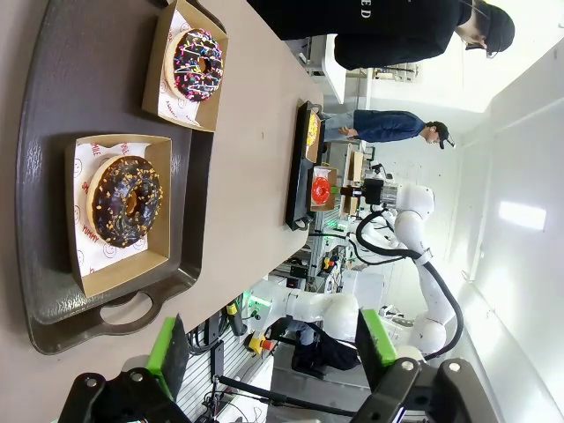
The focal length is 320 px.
<question>Which is further off, the chocolate donut at (x=128, y=199) or the spot at (x=271, y=302)?</question>
<answer>The spot at (x=271, y=302).</answer>
<question>Which one is more in the foreground, the spot at (x=293, y=81) or the spot at (x=208, y=60)?</question>
<answer>The spot at (x=208, y=60).</answer>
<question>Say the depth of the spot at (x=307, y=216). In centimeters, please.</question>
<answer>110.9 centimeters.</answer>
<question>For the spot at (x=279, y=228) and the spot at (x=533, y=229), which is farther from the camera?</question>
<answer>The spot at (x=533, y=229).</answer>
<question>The spot at (x=486, y=320) — depth? In centimeters, please.</question>
<answer>282.0 centimeters.</answer>
<question>I'd like to know the distance between the spot at (x=279, y=228) and the chocolate donut at (x=128, y=199). In centimeters, please.</question>
<answer>61.4 centimeters.</answer>
